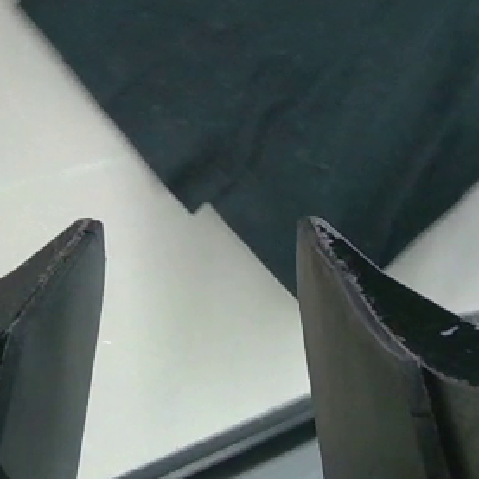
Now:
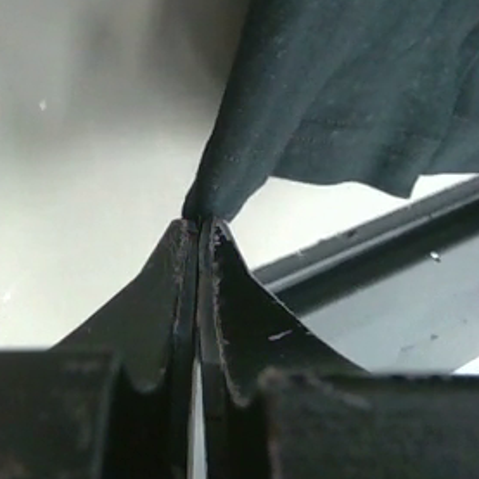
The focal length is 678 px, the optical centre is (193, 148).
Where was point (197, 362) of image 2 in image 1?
on the gripper
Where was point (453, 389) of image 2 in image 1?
on the gripper
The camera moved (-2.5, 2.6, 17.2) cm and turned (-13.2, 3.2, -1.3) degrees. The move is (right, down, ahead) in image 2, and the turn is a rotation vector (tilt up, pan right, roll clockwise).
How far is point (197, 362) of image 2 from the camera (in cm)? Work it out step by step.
Match in image 1: it moves with the camera, so can't triangulate
Depth by eye: about 7.8 cm
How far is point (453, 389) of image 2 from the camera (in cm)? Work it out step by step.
Match in image 1: it moves with the camera, so can't triangulate
Depth by eye: about 3.3 cm
